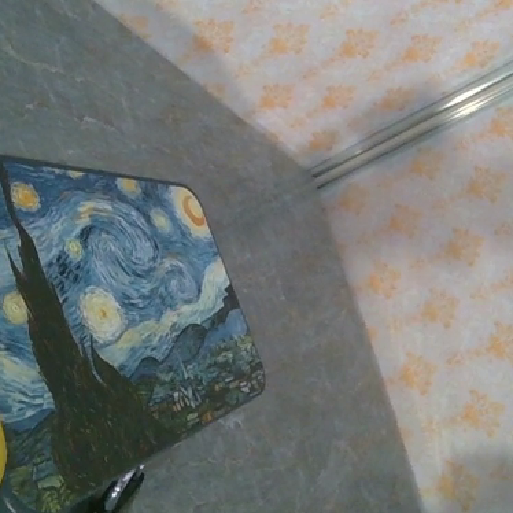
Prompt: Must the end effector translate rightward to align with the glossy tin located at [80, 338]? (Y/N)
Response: N

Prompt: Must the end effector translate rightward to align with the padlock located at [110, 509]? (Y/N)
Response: N

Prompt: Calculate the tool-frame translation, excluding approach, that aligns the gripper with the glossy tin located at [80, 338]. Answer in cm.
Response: left 6.7cm; down 5.3cm

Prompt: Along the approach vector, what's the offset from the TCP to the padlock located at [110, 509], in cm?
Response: about 8.8cm

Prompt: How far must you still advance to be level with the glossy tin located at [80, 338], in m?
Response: about 0.094m

